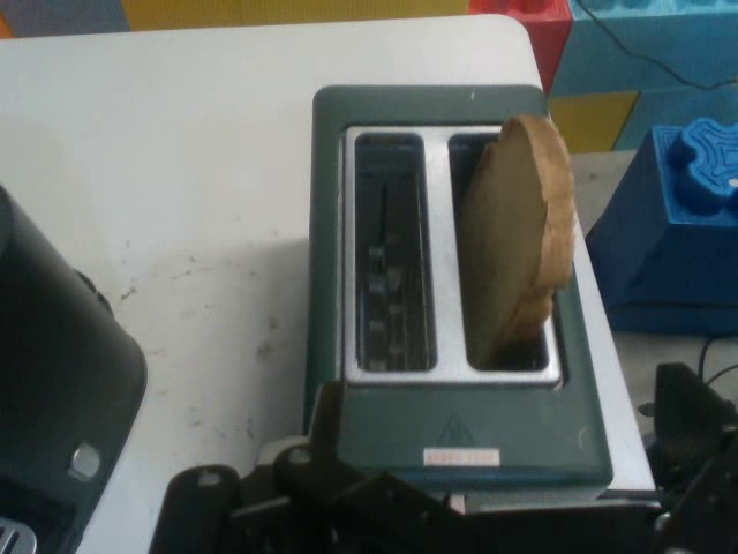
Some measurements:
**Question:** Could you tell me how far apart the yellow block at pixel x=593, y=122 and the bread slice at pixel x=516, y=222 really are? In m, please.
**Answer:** Just about 0.971 m.

